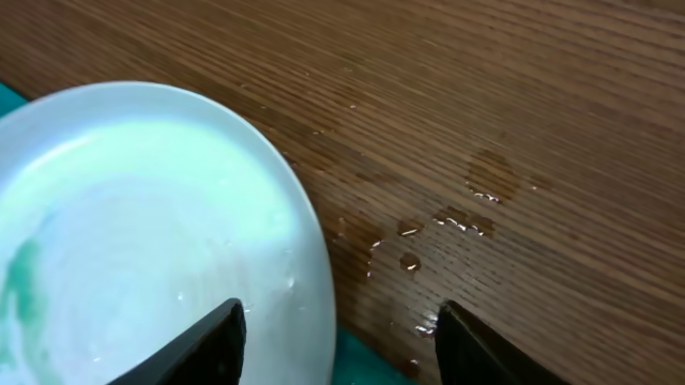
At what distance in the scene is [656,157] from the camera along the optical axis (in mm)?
164

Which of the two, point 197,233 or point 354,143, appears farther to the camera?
point 354,143

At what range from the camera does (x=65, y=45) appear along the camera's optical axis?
20.5 centimetres

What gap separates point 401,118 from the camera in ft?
0.58

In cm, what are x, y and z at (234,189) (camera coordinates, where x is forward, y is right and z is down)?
(15.0, -4.5, -0.1)

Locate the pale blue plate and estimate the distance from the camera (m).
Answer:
(139, 235), 0.154 m

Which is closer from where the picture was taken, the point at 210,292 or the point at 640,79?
the point at 210,292

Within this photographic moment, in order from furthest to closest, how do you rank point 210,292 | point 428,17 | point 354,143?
point 428,17
point 354,143
point 210,292

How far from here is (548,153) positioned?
0.17 metres

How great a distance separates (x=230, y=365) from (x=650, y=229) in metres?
0.18

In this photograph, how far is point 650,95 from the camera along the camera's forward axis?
174 millimetres

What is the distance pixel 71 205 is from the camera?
15.6 centimetres

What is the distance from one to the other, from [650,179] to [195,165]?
0.21 metres

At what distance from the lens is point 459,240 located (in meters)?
0.16

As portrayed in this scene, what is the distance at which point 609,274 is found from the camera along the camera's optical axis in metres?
0.15

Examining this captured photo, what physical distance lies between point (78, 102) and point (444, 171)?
0.543 ft

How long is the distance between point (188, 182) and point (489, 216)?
0.451 feet

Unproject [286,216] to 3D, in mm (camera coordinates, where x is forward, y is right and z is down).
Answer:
(141, -22, 10)
